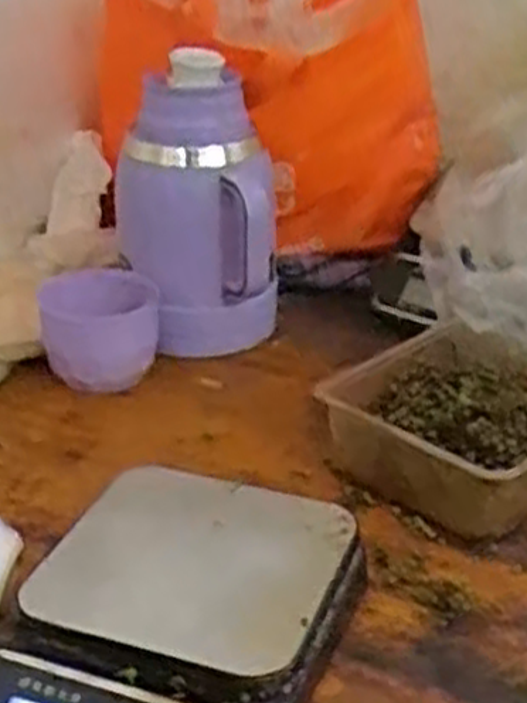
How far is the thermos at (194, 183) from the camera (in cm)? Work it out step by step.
Opposite edges: (190, 46), (198, 357)
True size across the view ≈ 24.7 cm
Apparent size = √((198 − 190)² + (357 − 46)²) = 311 px
Focal length ≈ 1050 px
Depth = focal length × true size ÷ apparent size = 1050 × 24.7 ÷ 311 = 83.4 cm
